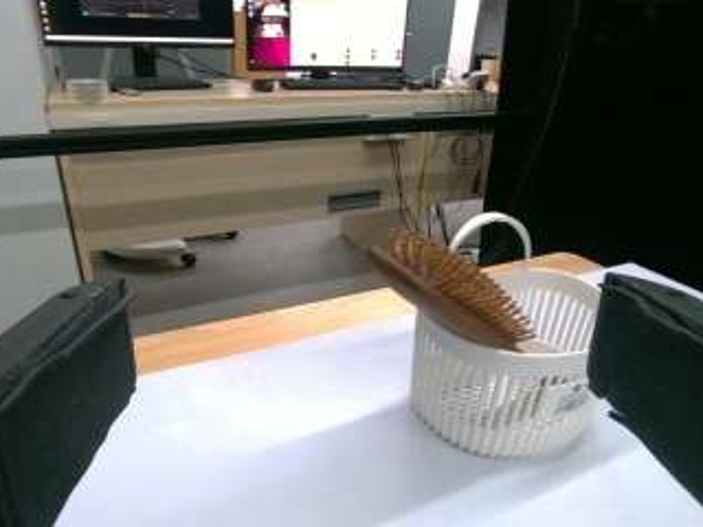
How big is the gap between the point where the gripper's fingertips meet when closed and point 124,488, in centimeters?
29.3

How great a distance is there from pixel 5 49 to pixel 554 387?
51.46 inches

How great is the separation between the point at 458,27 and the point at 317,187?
4131 millimetres

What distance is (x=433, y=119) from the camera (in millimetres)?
1317

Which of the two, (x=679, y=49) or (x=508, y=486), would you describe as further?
(x=679, y=49)

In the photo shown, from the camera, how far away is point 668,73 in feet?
4.479

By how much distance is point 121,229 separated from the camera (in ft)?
4.440

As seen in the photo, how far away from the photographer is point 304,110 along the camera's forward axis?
1428 mm

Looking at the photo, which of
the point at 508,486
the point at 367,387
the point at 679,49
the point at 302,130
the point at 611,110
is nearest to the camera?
the point at 508,486

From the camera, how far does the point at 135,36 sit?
149.5cm

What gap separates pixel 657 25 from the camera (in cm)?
135.8

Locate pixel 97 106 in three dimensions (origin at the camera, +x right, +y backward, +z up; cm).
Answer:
(-65.0, -116.4, 40.3)

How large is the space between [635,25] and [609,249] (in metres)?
0.658

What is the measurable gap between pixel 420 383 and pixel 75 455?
1.109 feet

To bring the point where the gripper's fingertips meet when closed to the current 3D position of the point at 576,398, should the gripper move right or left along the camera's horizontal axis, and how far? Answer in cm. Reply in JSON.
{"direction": "right", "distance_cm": 15.8}

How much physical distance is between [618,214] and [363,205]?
2.664 ft

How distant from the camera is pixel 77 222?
1282 mm

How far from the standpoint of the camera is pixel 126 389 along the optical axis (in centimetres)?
8.4

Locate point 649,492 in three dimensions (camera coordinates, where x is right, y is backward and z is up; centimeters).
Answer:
(20.7, -35.1, -16.1)

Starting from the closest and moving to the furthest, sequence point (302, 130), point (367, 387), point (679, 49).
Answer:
point (367, 387), point (302, 130), point (679, 49)

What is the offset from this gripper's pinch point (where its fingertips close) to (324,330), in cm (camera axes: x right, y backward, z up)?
(-3.2, -42.8, -6.9)

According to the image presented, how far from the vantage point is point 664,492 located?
352 mm

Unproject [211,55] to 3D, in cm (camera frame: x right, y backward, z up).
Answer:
(-57.1, -189.6, 84.7)

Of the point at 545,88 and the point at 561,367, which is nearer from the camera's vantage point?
the point at 561,367

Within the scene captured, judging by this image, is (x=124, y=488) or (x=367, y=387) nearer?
(x=124, y=488)

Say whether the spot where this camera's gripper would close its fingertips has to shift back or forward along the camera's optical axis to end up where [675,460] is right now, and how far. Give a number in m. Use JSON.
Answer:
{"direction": "back", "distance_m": 0.035}

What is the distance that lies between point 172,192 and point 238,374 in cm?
108.5
